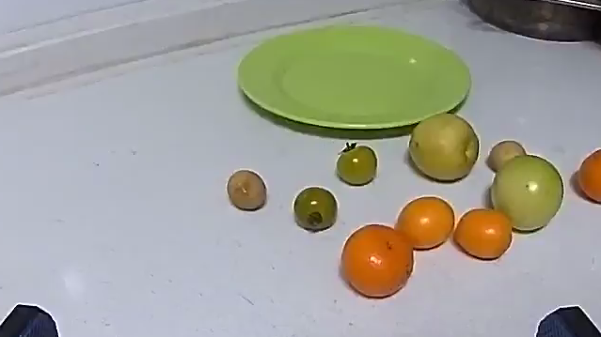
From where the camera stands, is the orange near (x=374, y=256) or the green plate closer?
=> The orange
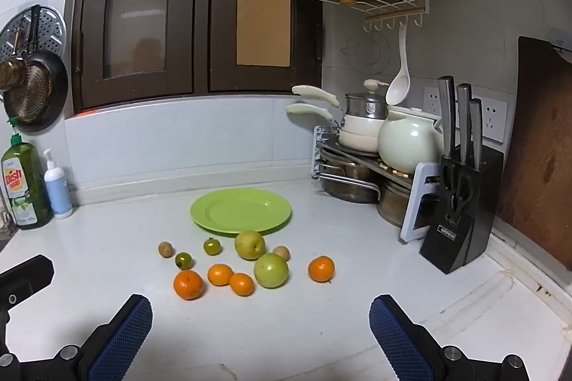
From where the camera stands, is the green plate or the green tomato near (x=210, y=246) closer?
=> The green tomato
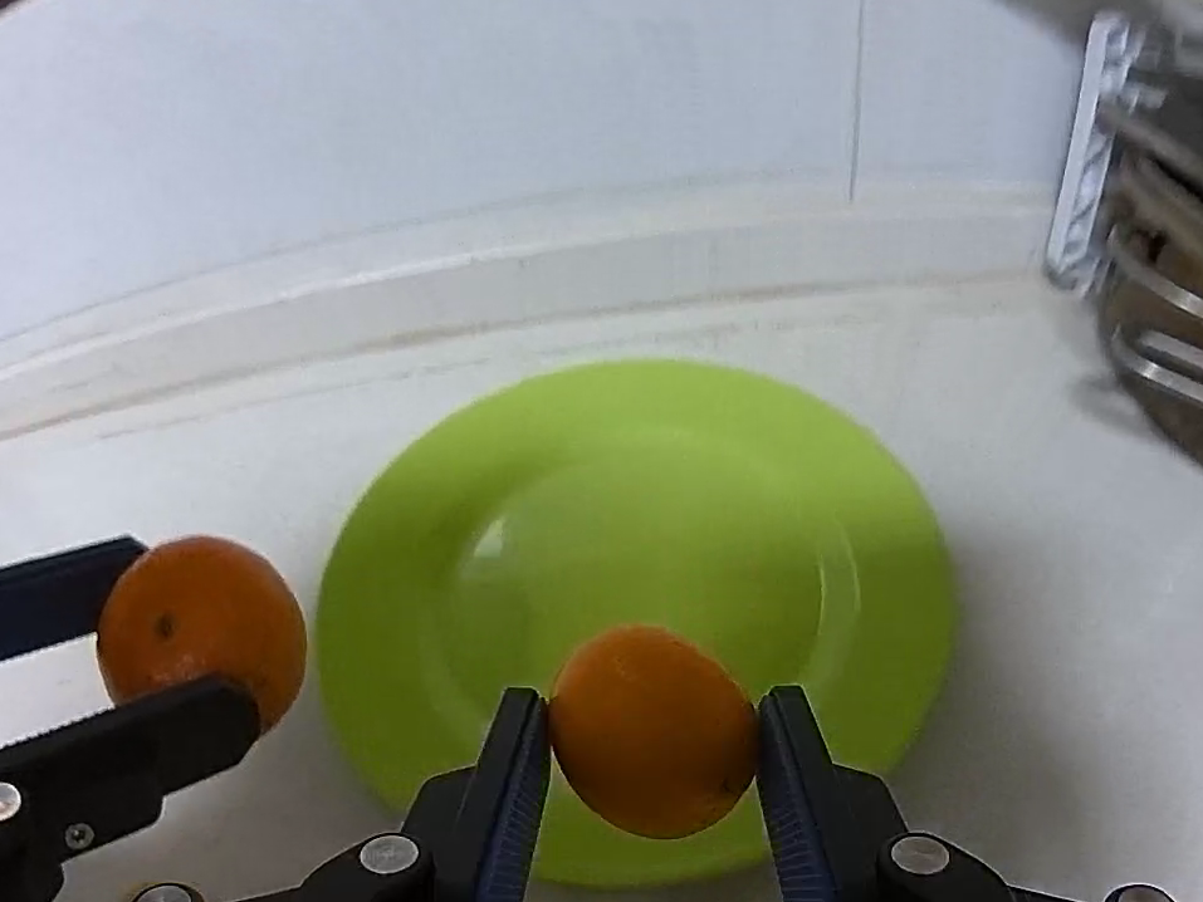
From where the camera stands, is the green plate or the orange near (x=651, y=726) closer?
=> The orange
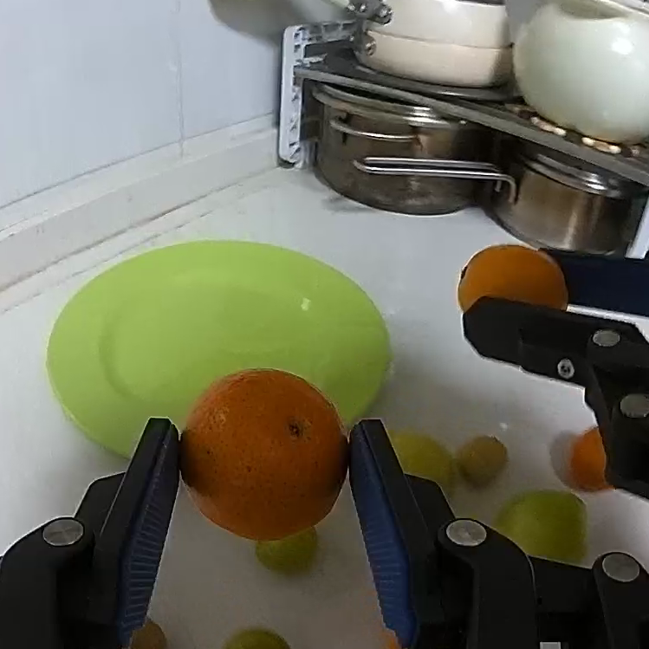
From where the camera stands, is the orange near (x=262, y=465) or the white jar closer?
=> The orange
